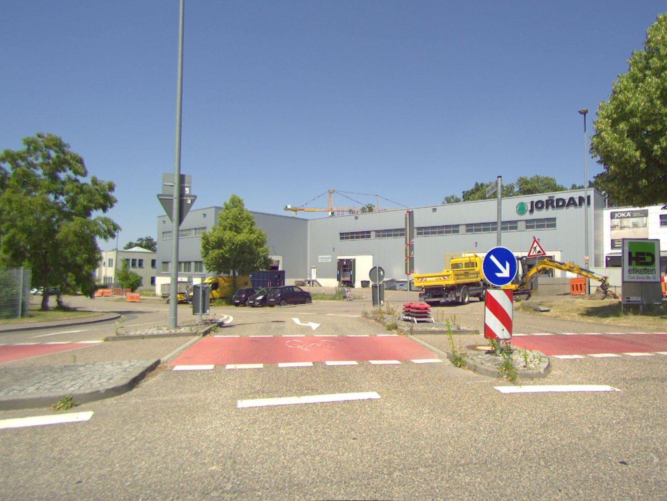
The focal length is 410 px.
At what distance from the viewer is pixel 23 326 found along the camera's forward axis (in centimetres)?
1234

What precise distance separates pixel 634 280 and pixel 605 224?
38.5 metres

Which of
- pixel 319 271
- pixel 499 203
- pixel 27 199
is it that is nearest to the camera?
pixel 27 199

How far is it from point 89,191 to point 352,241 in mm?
45168

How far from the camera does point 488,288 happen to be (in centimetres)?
626

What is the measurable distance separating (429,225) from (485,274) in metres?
51.0

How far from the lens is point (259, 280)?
2078 inches

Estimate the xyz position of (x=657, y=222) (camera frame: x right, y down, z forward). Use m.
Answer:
(34.82, -2.86, 42.12)

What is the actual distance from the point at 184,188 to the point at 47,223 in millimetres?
16775

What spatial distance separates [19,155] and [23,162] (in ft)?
1.32

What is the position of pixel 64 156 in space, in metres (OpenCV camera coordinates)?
(-14.45, -4.88, 23.12)

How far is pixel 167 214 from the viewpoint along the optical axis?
9.27 m

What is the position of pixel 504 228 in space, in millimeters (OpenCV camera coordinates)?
(20789, -2564, 48574)

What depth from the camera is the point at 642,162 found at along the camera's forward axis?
1142cm

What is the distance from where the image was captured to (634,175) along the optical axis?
39.2 feet

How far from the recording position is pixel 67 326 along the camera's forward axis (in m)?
11.7

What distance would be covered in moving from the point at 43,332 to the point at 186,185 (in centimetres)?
484

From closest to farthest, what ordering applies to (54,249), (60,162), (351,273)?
(54,249) → (60,162) → (351,273)

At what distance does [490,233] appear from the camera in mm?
49743

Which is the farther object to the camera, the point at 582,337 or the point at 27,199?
the point at 27,199

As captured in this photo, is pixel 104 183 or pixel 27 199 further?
pixel 104 183

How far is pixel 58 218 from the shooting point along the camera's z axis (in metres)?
22.1

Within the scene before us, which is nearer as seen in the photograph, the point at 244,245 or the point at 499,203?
the point at 244,245
